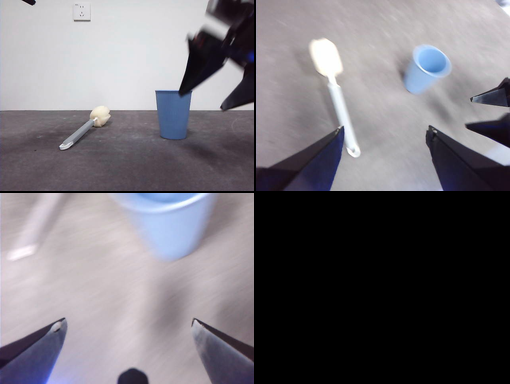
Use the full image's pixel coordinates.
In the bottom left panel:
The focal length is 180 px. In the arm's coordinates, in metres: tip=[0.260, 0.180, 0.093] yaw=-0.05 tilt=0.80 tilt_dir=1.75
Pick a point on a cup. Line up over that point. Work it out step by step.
Cup: at (170, 221)
Spot straight below the gripper: (145, 338)
Error right in the image: about 0.037 m
Error up in the image: about 0.087 m
Image right, in the arm's axes = (cos(yaw), sin(yaw)) = (cos(-0.05), sin(-0.05)) = (0.999, -0.050)
Image up, in the arm's axes = (-sin(yaw), cos(yaw)) = (0.050, 0.999)
Move = error right * image right + error up * image up = 0.037 * (0.999, -0.050) + 0.087 * (0.050, 0.999) = (0.041, 0.085) m
New position = tip + move = (0.260, 0.180) + (0.041, 0.085) = (0.301, 0.265) m
Distance to move = sqrt(0.041^2 + 0.085^2) = 0.094 m
Already lined up (within 0.02 m)? 0.094 >= 0.02, so no
